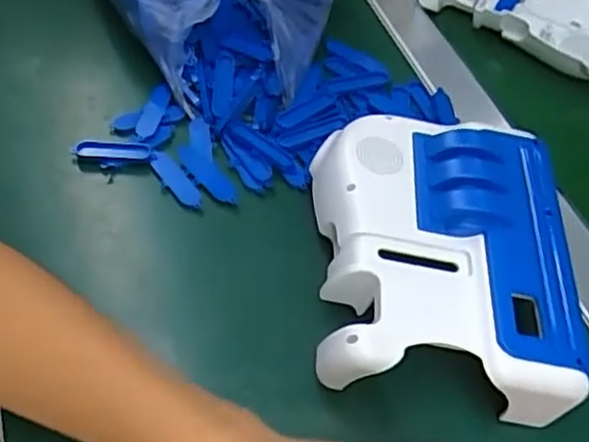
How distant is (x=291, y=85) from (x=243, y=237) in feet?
0.422

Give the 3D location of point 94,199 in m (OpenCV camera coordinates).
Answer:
(-0.138, -0.015, 0.457)

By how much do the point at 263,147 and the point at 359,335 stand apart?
17.8 centimetres

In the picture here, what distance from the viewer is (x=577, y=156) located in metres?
0.594

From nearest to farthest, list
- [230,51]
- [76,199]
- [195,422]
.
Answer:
1. [195,422]
2. [76,199]
3. [230,51]

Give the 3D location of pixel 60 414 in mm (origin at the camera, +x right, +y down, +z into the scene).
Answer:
(-109, 90, 308)

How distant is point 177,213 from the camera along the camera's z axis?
0.454m

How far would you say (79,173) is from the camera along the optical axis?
18.55 inches

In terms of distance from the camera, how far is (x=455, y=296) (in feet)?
1.226

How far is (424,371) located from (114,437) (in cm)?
16.5

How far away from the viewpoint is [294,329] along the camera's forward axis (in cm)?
39.4

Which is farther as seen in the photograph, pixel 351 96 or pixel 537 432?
pixel 351 96

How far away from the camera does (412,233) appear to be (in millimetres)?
395

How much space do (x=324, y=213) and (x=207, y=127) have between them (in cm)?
13.1

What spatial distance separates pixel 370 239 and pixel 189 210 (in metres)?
0.133

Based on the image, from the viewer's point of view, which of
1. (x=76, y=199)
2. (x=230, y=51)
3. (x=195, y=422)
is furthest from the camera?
(x=230, y=51)

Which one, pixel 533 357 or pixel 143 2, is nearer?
pixel 533 357

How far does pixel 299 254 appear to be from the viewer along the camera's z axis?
1.397 ft

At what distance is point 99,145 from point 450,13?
32.2 centimetres

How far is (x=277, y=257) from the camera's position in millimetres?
427

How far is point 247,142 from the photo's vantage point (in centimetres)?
48.1

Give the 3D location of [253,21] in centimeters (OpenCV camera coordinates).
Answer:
(-3.0, -14.8, 50.0)

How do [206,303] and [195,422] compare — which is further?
[206,303]
